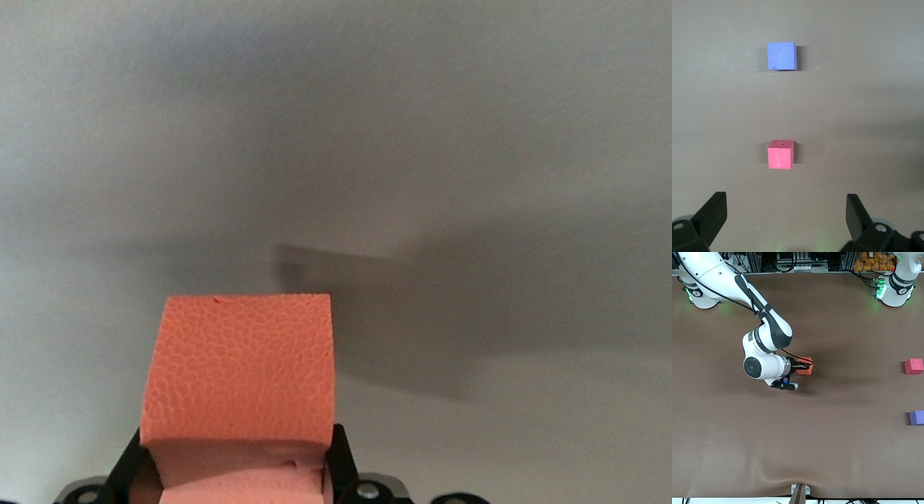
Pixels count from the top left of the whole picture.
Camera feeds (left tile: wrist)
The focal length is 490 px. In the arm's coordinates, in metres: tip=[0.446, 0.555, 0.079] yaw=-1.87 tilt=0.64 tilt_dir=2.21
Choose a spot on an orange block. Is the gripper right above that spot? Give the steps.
Orange block: pixel (237, 382)
Going straight down, the gripper lands at: (241, 448)
Offset right in the picture ~ -0.001 m
Offset up in the picture ~ 0.028 m
Picture right, in the arm's axes = (cos(yaw), sin(yaw)) = (cos(-1.87), sin(-1.87)) = (-0.295, -0.956)
Picture up, in the arm's axes = (-sin(yaw), cos(yaw)) = (0.956, -0.295)
Move = offset right * picture right + offset up * picture up = -0.001 * (-0.295, -0.956) + 0.028 * (0.956, -0.295) = (0.027, -0.007) m
New position = tip + move = (0.446, 0.555) + (0.027, -0.007) = (0.473, 0.548) m
Length of the move = sqrt(0.027**2 + (-0.007)**2) = 0.028 m
Lined up (within 0.02 m)? 0.028 >= 0.02, so no
